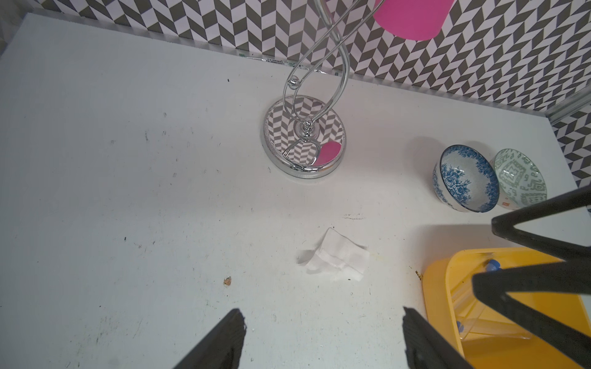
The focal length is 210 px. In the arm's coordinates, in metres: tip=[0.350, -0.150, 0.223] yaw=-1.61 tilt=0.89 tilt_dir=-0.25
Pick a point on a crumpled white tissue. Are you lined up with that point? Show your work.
Crumpled white tissue: at (339, 257)
Spot straight below the gripper: (271, 293)
Gap right in the image ≈ 0.101 m
Gap up in the image ≈ 0.046 m
Image right, in the arm's axes = (cos(yaw), sin(yaw)) = (cos(-1.61), sin(-1.61)) = (-0.039, -0.999)
Image up, in the arm's axes = (-sin(yaw), cos(yaw)) = (0.999, -0.039)
Move = gap right * image right + gap up * image up = 0.101 * (-0.039, -0.999) + 0.046 * (0.999, -0.039) = (0.042, -0.103) m
Goal = tip + move = (0.350, -0.150) + (0.042, -0.103) = (0.392, -0.253) m
Length of the move = sqrt(0.042^2 + (-0.103)^2) = 0.111 m
Lined up (within 0.02 m)? 0.111 >= 0.02, so no
